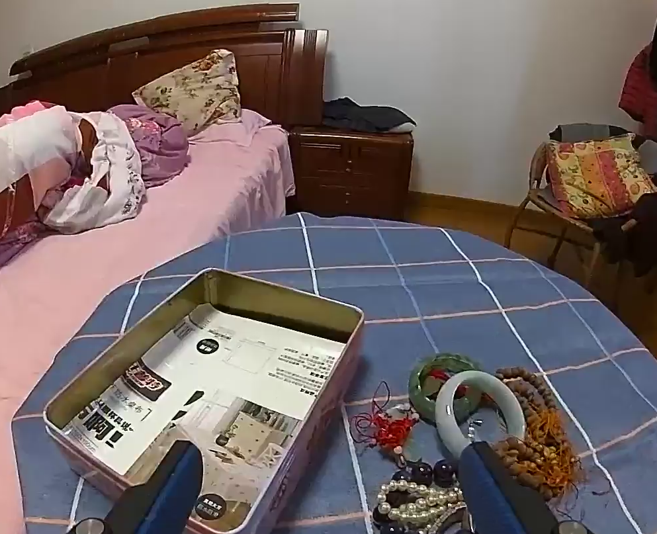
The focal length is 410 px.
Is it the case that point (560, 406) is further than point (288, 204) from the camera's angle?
No

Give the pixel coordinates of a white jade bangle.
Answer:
(447,405)

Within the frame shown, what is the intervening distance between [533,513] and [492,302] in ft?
1.16

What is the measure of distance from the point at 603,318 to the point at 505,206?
1972mm

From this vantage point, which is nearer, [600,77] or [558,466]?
[558,466]

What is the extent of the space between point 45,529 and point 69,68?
92.21 inches

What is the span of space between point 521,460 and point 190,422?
0.22m

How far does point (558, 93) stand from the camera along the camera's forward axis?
5.957ft

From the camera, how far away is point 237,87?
1677mm

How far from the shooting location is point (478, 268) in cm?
45.0

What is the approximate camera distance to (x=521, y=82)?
1.82m

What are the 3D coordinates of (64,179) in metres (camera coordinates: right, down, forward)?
(-0.674, -0.256, 0.883)

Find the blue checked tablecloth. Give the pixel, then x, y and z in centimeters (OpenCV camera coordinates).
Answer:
(490, 292), at (17.2, 2.3, 41.1)

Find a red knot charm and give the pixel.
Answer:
[391,431]

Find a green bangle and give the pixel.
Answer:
(424, 368)

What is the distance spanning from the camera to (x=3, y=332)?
52.9cm

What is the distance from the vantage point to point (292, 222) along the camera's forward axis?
0.51 m

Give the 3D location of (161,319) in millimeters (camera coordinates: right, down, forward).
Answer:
(-130, 37, 298)

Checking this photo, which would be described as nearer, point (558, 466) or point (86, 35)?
point (558, 466)

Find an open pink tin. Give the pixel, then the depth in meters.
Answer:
(106,372), 0.247 meters

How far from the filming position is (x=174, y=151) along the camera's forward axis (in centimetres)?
119.0

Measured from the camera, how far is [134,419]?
0.25m
